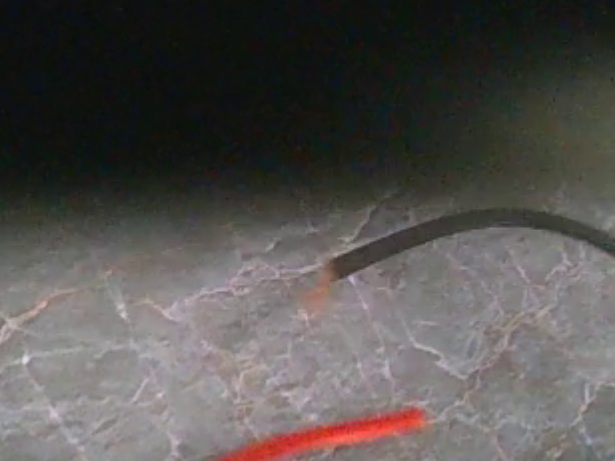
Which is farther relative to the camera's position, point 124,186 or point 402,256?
point 402,256

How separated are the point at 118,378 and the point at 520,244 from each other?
87mm

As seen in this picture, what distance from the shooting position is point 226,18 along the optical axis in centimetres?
14.7

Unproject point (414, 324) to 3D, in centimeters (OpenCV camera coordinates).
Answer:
(2.0, 1.7, 14.4)

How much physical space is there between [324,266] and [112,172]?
0.04m

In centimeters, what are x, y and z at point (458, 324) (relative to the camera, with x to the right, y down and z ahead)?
(2.8, 1.8, 14.9)

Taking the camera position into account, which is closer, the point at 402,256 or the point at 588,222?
the point at 402,256

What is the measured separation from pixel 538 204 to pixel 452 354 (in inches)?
1.66

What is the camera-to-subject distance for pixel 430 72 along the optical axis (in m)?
0.17

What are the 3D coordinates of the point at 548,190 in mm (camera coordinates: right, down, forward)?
(51, -8, 171)

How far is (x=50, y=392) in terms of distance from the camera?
11.2 centimetres

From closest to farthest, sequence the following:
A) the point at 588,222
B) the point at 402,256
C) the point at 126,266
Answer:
the point at 126,266 < the point at 402,256 < the point at 588,222

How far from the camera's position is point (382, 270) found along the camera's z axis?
14.5 centimetres

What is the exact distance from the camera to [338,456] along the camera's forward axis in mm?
129

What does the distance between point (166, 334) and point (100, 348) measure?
0.01 m

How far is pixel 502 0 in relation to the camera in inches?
7.21

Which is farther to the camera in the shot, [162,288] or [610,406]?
[610,406]

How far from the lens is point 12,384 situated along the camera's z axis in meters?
0.11

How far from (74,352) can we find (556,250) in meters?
0.10

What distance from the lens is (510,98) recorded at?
0.572 feet

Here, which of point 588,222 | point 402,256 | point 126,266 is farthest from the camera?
point 588,222

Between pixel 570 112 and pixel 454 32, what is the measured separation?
33mm

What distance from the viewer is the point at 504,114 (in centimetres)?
17.2
